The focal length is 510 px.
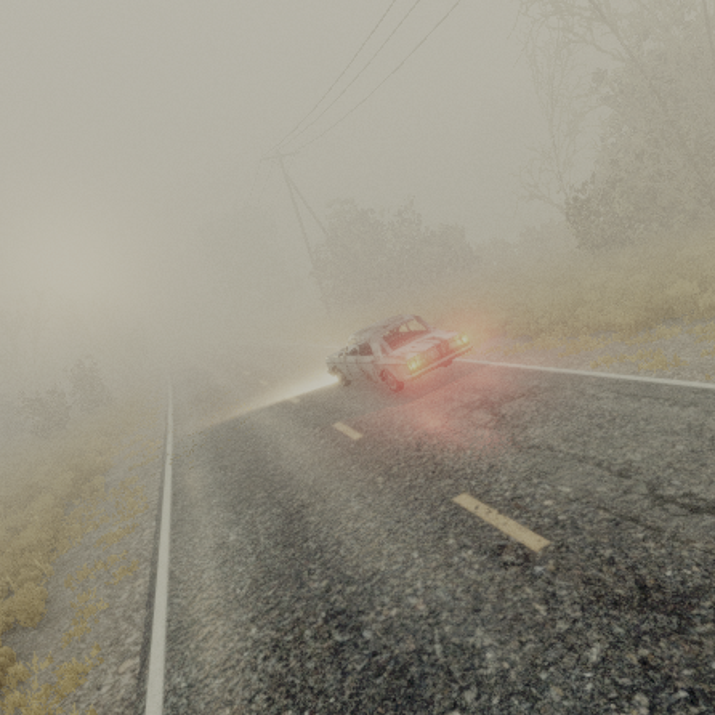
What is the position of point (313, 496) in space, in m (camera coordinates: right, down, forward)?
(-0.64, 2.06, 7.56)

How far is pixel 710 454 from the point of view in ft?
16.4

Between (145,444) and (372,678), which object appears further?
(145,444)

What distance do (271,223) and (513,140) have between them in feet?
104

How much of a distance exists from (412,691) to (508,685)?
0.70m

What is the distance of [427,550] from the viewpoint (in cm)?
516

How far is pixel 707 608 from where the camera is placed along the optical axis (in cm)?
334

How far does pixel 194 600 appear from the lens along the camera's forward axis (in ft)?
20.1

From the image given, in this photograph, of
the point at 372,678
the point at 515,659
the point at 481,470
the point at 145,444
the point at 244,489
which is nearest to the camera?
the point at 515,659

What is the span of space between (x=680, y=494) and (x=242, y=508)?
6.11m

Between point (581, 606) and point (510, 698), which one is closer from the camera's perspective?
point (510, 698)

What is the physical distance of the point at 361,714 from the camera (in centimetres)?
362

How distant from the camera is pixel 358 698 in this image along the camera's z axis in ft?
12.4

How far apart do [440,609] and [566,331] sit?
28.5 feet

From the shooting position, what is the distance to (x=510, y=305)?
16.2 m

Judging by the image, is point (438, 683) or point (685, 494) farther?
point (685, 494)

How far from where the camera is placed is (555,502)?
5.13 meters

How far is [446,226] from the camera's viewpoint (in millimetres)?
31880

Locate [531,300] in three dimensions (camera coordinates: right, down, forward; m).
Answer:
(5.42, -1.74, 15.85)

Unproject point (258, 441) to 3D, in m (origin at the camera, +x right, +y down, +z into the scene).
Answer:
(-2.22, 1.92, 11.63)

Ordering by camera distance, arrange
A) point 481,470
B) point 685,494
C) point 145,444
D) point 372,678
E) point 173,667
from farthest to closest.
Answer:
point 145,444, point 481,470, point 173,667, point 685,494, point 372,678

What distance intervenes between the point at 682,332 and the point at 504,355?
375 centimetres
